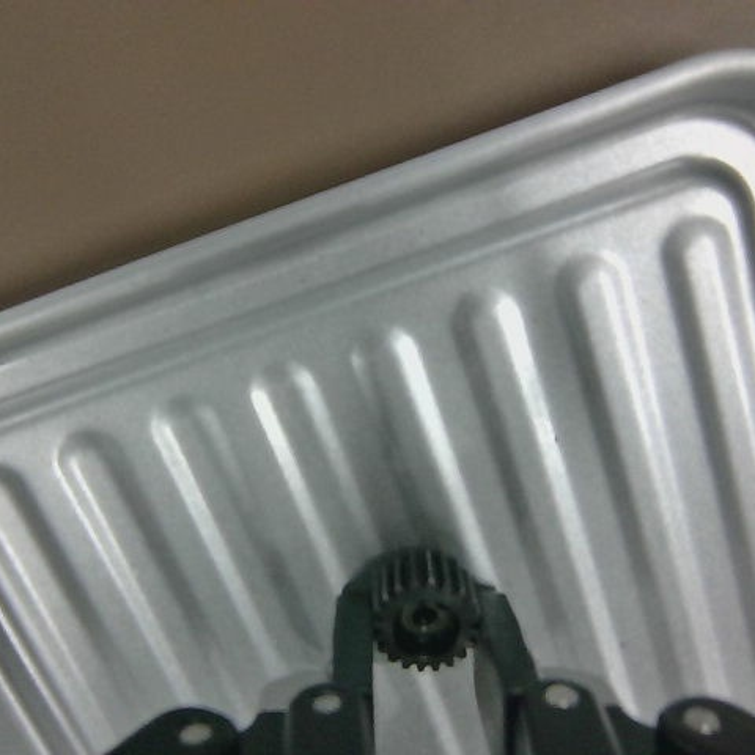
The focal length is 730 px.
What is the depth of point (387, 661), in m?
0.128
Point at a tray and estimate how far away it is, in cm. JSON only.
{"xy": [559, 349], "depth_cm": 14.5}
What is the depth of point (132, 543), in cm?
15.3
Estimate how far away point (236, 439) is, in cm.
14.7
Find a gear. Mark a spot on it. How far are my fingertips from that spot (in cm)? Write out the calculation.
Where the fingertips would meet: pixel (421, 640), depth: about 16.0 cm
Gear: pixel (425, 606), depth: about 14.6 cm
Forward = object depth - fingertip depth = 14.6 - 16.0 = -1.4 cm
Right of the fingertips: about 0.0 cm
Down from the fingertips: about -1.2 cm
Total distance = sqrt(forward^2 + right^2 + down^2) = sqrt((-1.4)^2 + 0.0^2 + (-1.2)^2) = 1.8 cm
